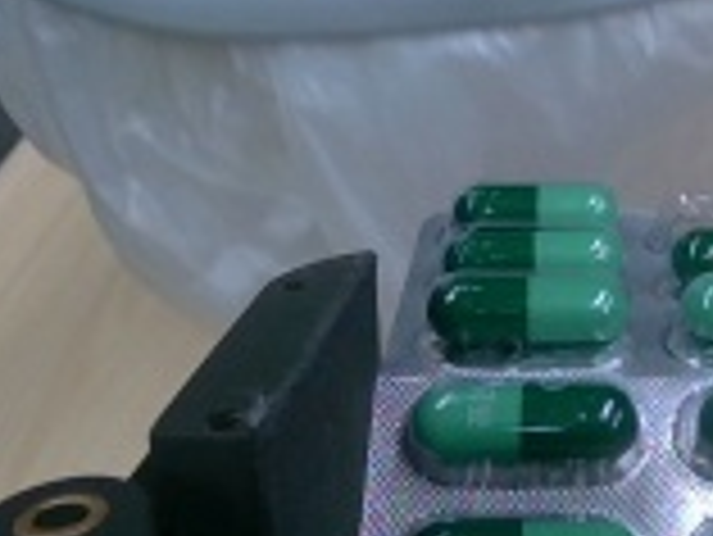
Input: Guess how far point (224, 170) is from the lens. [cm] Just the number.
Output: 22.1
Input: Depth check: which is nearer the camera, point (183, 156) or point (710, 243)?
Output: point (710, 243)
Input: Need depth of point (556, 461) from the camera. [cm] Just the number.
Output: 8.2
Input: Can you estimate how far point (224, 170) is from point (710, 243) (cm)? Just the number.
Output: 13.9
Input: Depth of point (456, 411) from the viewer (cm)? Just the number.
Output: 8.4
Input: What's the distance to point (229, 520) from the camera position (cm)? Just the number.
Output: 7.2
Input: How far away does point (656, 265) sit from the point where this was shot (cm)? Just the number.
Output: 10.3
